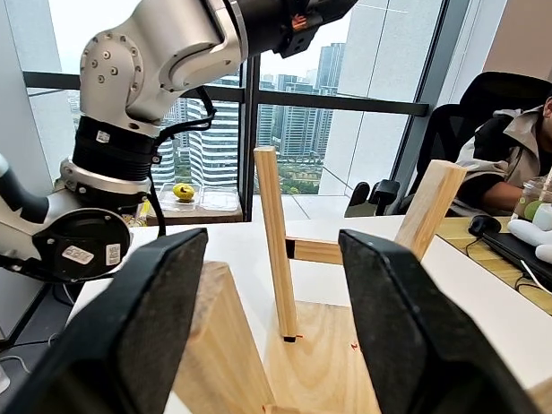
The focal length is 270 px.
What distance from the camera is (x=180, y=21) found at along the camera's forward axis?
0.645 feet

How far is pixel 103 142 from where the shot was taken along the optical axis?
0.753ft

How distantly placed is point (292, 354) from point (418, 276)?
0.29m

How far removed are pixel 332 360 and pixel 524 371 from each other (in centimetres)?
23.2

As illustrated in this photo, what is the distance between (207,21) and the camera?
0.675 feet

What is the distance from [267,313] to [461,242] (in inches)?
18.87

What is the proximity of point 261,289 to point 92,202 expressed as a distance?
253 mm

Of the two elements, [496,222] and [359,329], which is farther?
[496,222]

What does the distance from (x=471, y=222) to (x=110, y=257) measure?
0.75 meters

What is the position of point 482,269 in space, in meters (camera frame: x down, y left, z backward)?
(0.115, -0.380, -0.500)

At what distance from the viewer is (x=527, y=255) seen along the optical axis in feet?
1.77

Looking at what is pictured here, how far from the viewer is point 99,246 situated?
246 mm

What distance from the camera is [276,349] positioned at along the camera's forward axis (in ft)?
1.04

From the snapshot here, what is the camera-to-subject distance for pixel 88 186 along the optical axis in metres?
0.24

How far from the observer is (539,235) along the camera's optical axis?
561mm

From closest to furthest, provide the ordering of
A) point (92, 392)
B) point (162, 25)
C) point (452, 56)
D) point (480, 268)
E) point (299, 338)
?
point (92, 392) → point (162, 25) → point (299, 338) → point (480, 268) → point (452, 56)

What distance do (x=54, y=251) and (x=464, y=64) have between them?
1875 millimetres

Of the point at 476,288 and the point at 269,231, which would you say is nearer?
the point at 269,231

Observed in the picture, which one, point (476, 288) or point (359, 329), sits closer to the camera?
point (359, 329)

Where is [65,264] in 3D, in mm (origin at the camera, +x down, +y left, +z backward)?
(51, 185, -235)

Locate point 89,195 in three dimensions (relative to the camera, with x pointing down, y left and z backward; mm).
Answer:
(-10, 165, -240)

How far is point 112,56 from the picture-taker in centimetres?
20.4

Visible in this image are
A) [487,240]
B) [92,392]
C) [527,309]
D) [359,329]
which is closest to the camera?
[92,392]
